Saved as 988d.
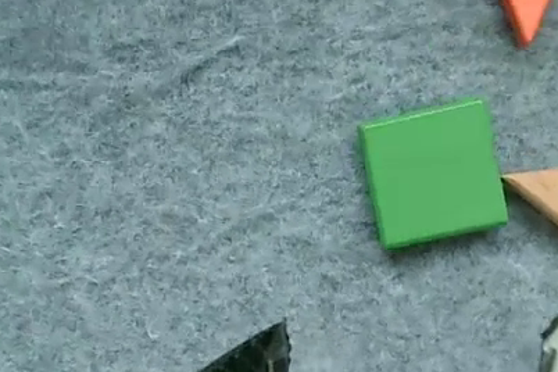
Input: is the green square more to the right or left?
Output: right
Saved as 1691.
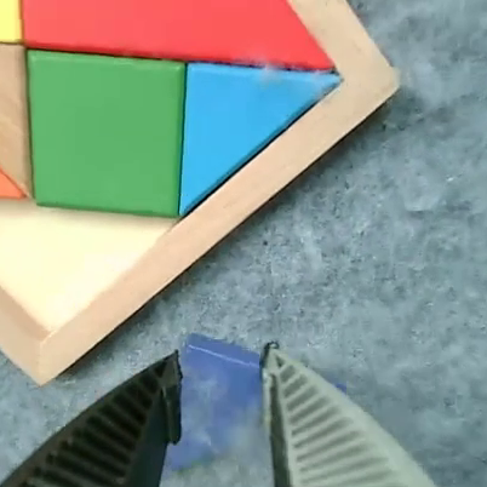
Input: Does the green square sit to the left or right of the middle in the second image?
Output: left
